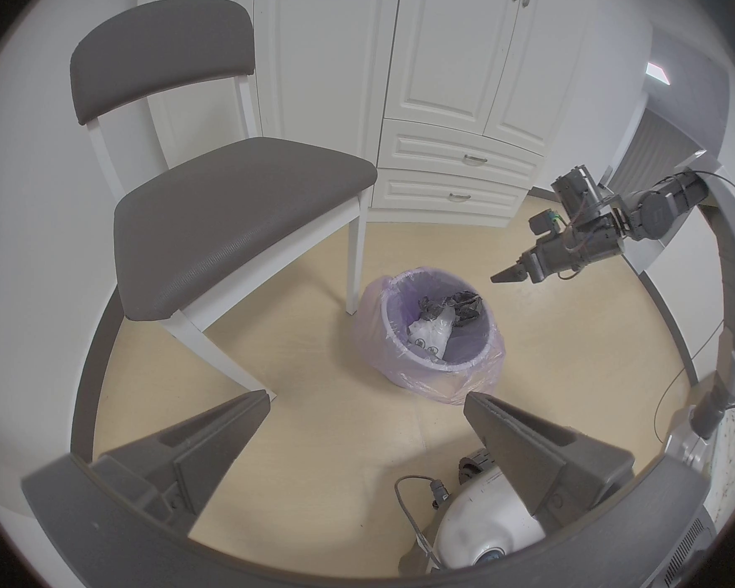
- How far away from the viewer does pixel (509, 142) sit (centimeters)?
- 67.4 cm
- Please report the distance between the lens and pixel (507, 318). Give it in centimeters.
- 70.3 cm
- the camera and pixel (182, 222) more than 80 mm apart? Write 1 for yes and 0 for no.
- 1
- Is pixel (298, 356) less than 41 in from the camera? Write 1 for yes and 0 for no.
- 1
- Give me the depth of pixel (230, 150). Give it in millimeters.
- 337 mm
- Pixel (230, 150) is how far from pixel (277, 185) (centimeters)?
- 23.3 cm
